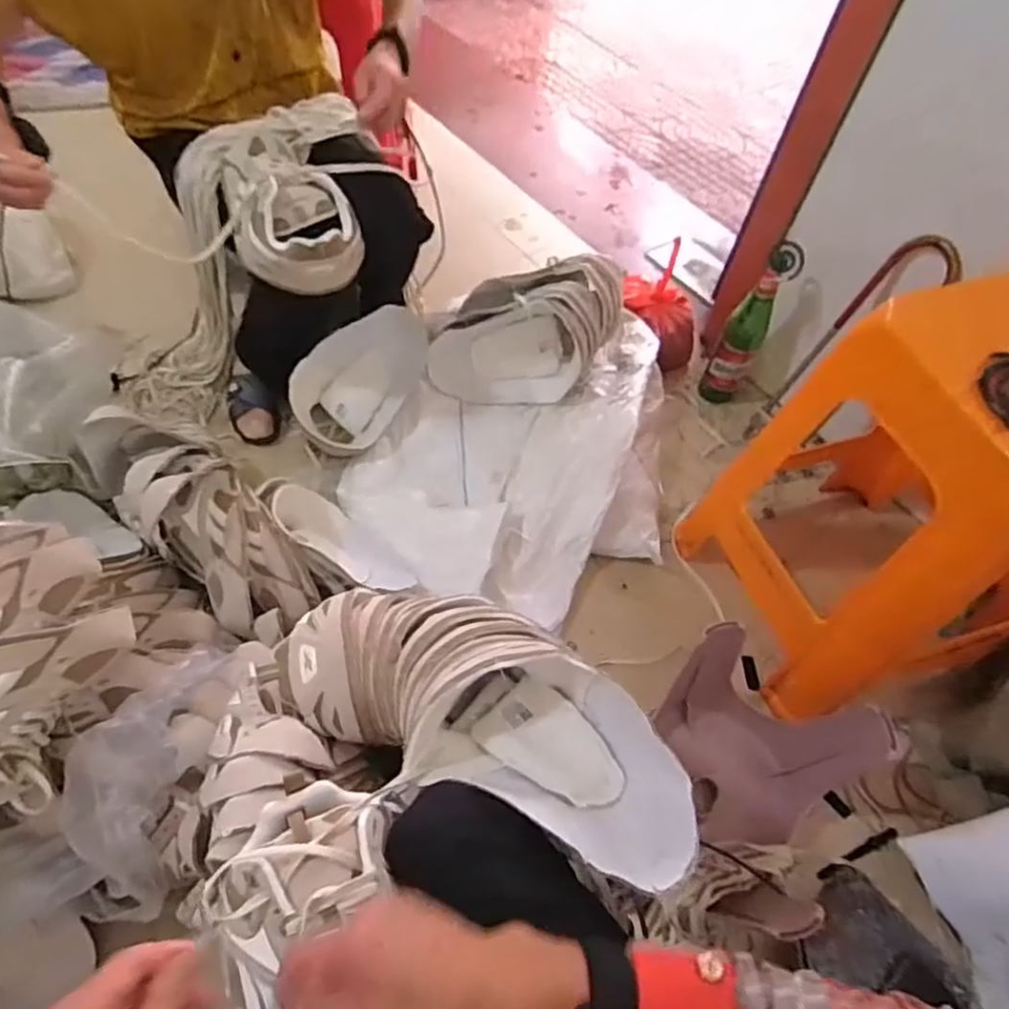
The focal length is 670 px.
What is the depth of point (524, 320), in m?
1.058
